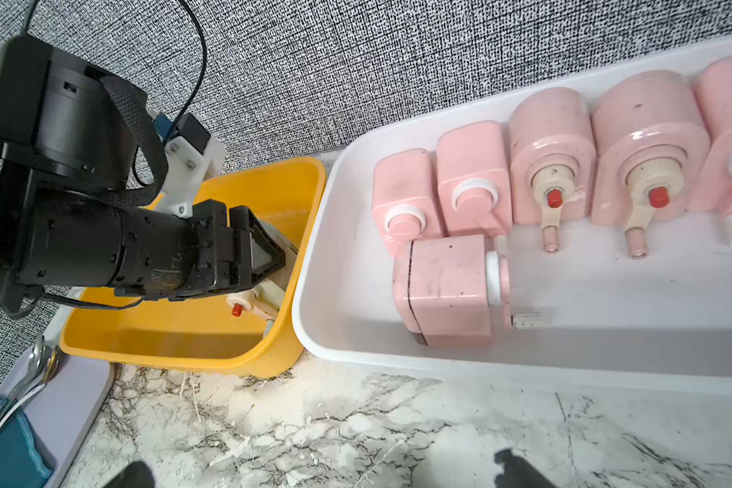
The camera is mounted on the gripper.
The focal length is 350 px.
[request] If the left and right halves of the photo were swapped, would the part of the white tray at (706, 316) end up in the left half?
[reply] yes
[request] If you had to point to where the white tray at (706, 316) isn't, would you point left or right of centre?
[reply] left
